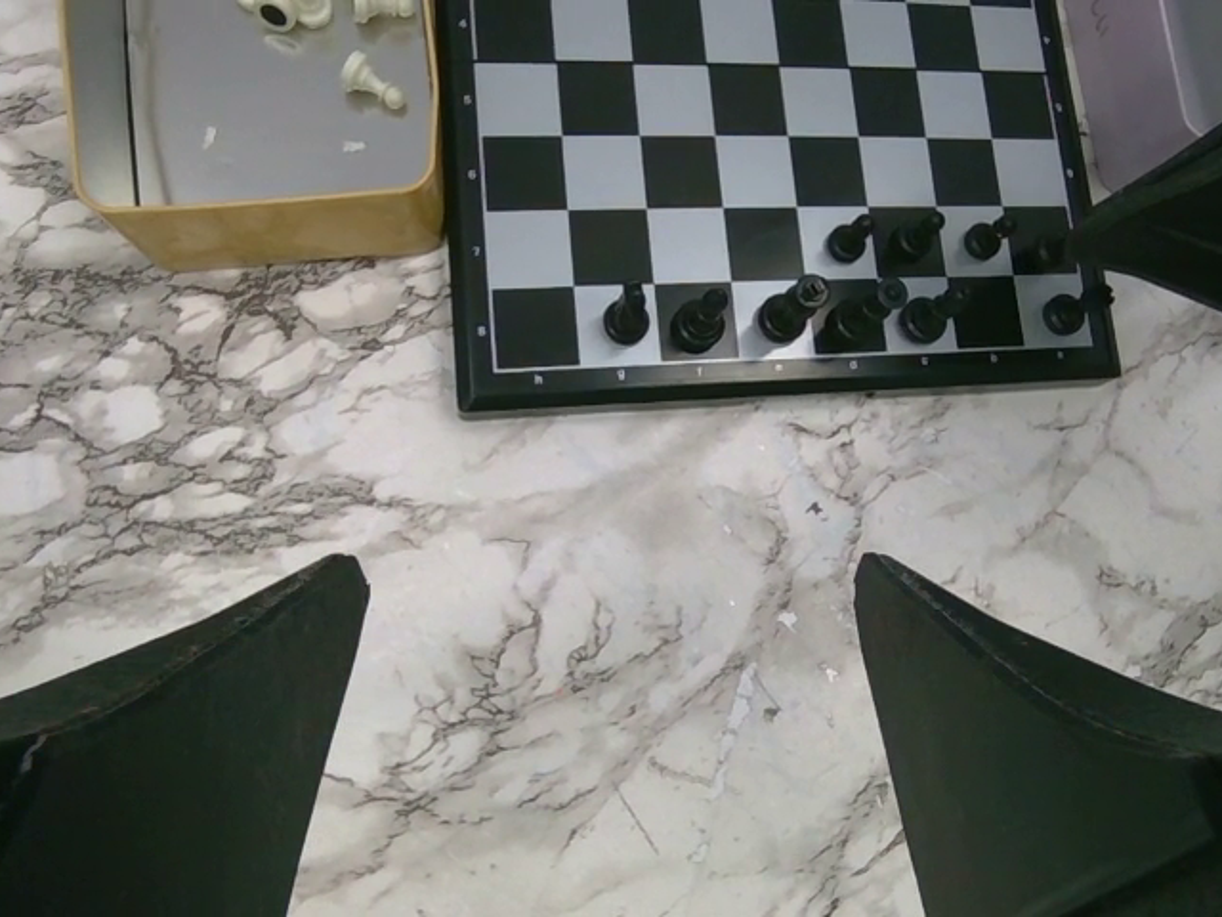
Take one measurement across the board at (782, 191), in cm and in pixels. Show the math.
Physical size ≈ 27.7 cm
Opposite edges: (449, 208), (1083, 176)
Apparent size = √((1083 - 449)² + (208 - 176)²) = 635 px
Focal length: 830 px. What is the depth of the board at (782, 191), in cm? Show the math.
Distance = focal length × physical size / apparent size = 830 × 27.7 / 635 = 36.2 cm
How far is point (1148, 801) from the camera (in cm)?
6.4
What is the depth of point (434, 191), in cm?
29.7
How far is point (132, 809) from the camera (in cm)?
8.1
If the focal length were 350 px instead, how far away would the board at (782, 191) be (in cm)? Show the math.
Distance = focal length × physical size / apparent size = 350 × 27.7 / 635 = 15.3 cm
